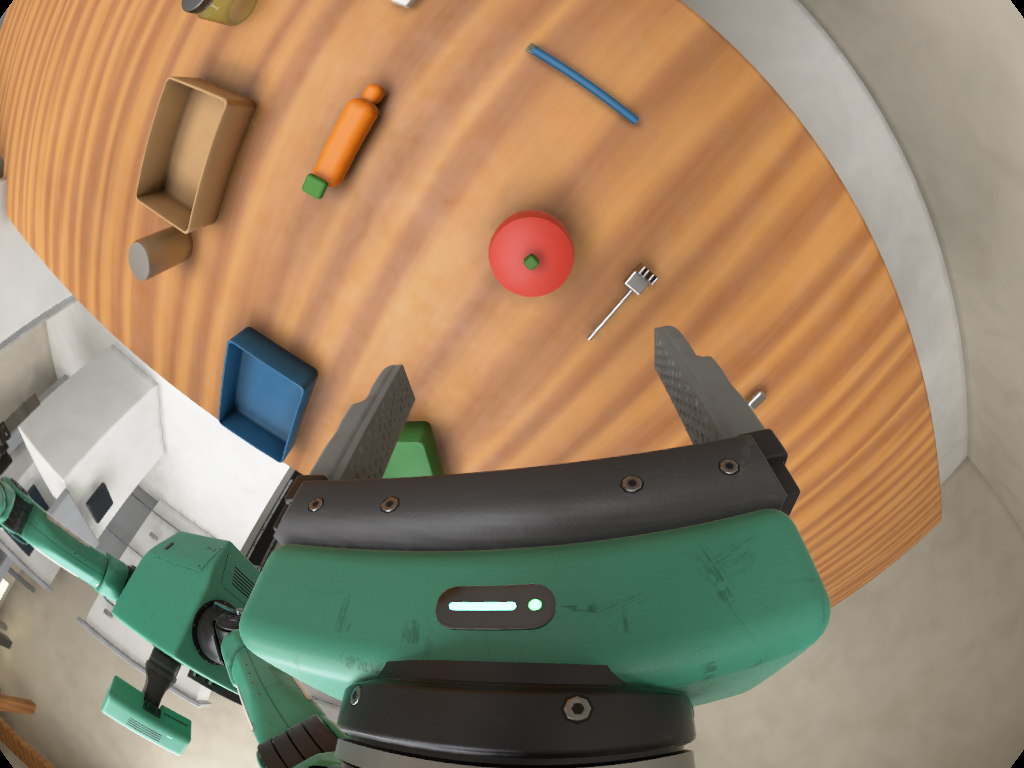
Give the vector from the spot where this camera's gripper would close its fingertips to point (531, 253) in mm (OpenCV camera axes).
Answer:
(11, -111, 169)

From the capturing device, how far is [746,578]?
0.05 meters

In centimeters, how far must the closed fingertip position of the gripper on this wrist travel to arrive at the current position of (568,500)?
10.0

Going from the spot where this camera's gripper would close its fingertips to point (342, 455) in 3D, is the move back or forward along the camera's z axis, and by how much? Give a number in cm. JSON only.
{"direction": "back", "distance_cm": 5.0}

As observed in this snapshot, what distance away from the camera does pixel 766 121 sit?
289mm

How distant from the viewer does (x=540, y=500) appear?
7.1cm

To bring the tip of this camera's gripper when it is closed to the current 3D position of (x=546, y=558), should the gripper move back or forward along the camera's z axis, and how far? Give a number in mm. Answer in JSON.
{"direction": "back", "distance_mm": 106}

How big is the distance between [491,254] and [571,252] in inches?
2.99

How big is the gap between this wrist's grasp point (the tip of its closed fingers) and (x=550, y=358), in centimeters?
31.2

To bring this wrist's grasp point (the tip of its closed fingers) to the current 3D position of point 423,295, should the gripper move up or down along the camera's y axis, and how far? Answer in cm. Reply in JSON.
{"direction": "up", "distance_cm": 9.7}

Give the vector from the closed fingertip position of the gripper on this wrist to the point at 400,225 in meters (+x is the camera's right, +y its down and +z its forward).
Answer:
(-0.133, -0.170, 0.225)

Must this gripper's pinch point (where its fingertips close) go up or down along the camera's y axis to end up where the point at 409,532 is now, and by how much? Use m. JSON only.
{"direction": "down", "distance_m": 0.038}

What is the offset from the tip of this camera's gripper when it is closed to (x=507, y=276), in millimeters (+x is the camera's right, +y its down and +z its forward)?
(-11, -94, 188)

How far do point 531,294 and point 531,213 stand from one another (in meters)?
0.08

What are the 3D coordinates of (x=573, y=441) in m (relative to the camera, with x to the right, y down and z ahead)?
(0.090, 0.084, 0.544)

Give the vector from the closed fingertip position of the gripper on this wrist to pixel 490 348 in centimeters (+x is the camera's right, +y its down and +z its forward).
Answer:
(-3.4, -3.6, 30.5)

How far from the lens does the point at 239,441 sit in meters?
1.88

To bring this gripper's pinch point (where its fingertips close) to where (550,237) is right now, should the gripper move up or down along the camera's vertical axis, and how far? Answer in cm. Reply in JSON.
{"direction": "up", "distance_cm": 12.6}

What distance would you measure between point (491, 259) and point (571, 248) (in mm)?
77

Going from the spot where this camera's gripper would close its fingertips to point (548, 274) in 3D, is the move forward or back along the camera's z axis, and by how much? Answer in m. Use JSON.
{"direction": "forward", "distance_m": 0.183}
